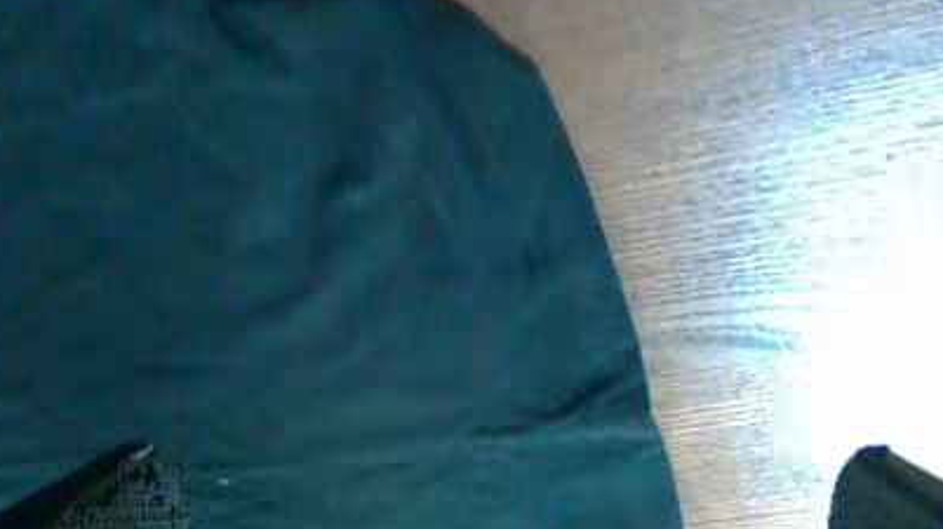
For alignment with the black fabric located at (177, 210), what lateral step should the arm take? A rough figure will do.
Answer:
Left: 4 inches
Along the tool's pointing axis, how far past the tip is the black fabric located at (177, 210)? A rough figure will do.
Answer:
Approximately 6 inches
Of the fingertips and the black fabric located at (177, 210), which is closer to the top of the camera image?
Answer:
The black fabric located at (177, 210)
